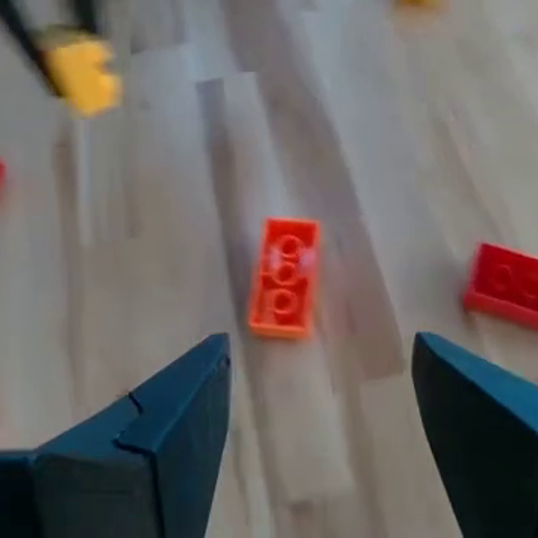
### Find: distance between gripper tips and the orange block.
16 cm

